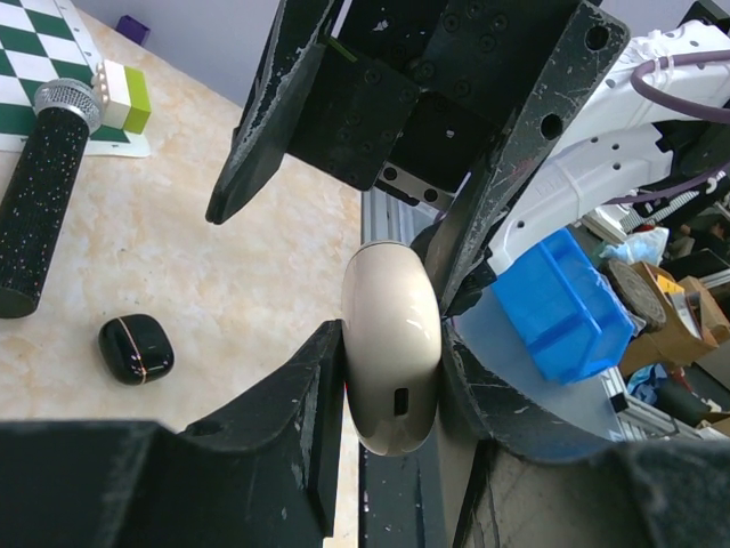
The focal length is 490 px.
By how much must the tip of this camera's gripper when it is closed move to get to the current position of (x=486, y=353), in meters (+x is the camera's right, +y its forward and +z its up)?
(0.161, 0.523, -0.090)

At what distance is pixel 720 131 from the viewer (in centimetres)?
39.8

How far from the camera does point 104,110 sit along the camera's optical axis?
0.48 meters

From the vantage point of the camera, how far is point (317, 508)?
0.282 feet

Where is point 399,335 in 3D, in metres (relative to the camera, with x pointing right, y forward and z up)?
(0.008, 0.108, -0.013)

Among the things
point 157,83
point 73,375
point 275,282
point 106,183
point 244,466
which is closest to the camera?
point 244,466

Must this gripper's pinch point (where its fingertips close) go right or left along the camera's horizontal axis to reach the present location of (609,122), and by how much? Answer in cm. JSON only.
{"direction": "right", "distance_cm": 17.3}

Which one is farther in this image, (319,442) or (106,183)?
(106,183)

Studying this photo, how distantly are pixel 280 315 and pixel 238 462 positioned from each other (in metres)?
0.45

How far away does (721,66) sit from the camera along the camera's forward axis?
0.35m

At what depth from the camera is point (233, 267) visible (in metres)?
0.49

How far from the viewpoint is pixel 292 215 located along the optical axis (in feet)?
1.97

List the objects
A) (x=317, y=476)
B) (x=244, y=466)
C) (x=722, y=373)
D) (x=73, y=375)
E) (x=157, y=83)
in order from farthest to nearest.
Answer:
1. (x=722, y=373)
2. (x=157, y=83)
3. (x=73, y=375)
4. (x=317, y=476)
5. (x=244, y=466)

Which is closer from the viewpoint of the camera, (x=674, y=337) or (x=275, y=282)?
(x=275, y=282)

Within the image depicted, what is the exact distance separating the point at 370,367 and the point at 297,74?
96mm

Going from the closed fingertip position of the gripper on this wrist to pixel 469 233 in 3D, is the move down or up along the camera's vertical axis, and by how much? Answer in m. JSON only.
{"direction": "up", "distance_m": 0.032}

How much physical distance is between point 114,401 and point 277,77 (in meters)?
0.29

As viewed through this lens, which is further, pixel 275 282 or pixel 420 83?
pixel 275 282

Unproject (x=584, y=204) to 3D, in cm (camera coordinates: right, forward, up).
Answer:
(20.7, 45.5, 6.5)

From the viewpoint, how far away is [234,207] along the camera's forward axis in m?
0.15

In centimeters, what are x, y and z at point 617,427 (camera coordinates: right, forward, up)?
(41.3, 78.3, -25.1)

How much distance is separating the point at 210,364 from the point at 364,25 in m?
0.31

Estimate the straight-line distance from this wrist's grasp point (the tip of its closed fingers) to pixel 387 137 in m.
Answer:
0.09

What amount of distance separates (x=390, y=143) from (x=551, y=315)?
1.921 feet

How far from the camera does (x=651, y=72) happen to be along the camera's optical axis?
34.3 cm

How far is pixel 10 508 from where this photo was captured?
3.2cm

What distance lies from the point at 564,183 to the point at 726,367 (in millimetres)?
4824
